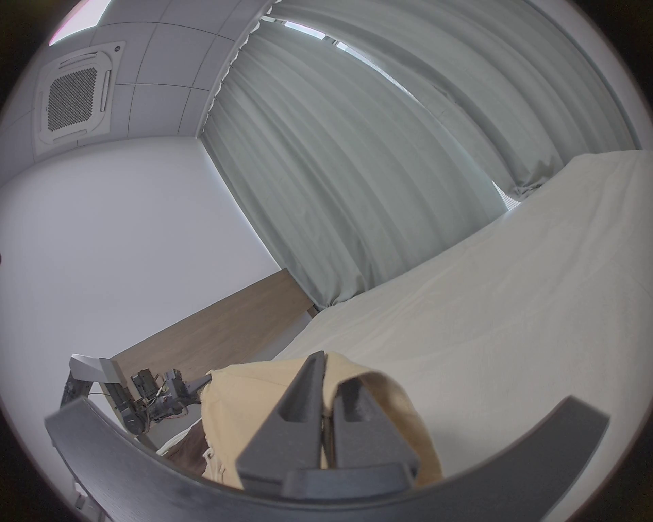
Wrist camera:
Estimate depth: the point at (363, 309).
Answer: The point at (363, 309) lies at roughly 0.855 m from the camera.
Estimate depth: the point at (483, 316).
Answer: The point at (483, 316) lies at roughly 0.275 m from the camera.
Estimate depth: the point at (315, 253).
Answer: The point at (315, 253) lies at roughly 1.301 m from the camera.
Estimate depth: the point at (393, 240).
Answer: The point at (393, 240) lies at roughly 0.986 m from the camera.
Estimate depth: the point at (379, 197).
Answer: The point at (379, 197) lies at roughly 0.925 m from the camera.
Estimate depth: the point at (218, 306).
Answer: The point at (218, 306) lies at roughly 0.988 m from the camera.
